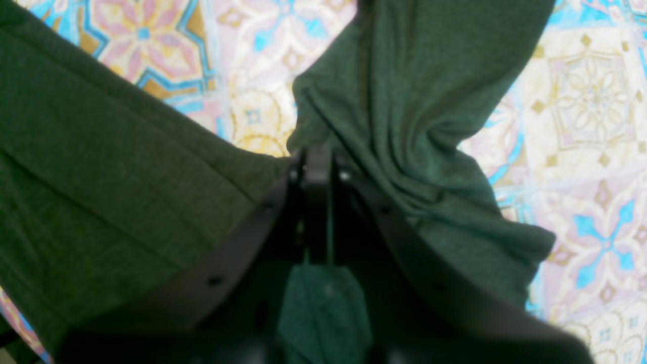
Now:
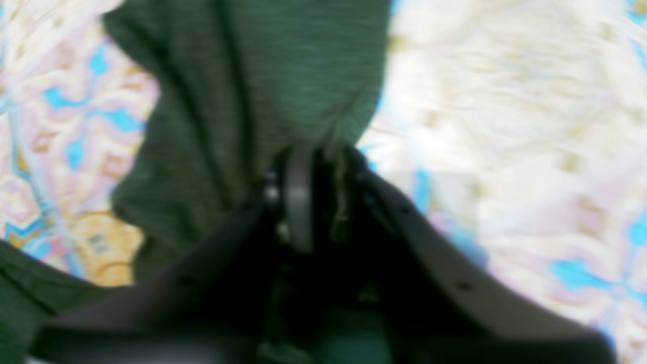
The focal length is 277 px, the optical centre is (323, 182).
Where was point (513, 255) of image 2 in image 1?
[557, 206]
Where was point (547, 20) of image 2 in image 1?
[615, 72]
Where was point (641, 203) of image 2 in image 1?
[630, 194]
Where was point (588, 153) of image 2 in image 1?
[613, 157]
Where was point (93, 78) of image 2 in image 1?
out of view
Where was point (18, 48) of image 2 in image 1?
out of view
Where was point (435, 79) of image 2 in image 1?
[547, 82]
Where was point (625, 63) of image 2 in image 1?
[645, 112]
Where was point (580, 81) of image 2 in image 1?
[621, 114]
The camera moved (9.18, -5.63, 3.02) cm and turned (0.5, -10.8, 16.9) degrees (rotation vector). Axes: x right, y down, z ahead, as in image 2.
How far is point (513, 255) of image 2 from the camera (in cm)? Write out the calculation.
Match in image 1: (557, 206)
Lens distortion: small
Without the rotation = (557, 206) rotated by (-0.5, 10.8, -16.9) degrees = (661, 121)
Parallax in x = 661 - 513 = 148 px
Pixels from centre = 661 - 323 = 338 px
Depth = (focal length · move right - pixels from centre · move ahead) / parallax = (277 · 9.18 - 338 · 3.02) / 148 = (2542.86 - 1020.76) / 148 = 1522.1 / 148 = 10.3 cm
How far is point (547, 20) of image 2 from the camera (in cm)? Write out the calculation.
Match in image 1: (615, 72)
Lens distortion: too large to triangulate
Depth by eye ≈ 9.6 cm
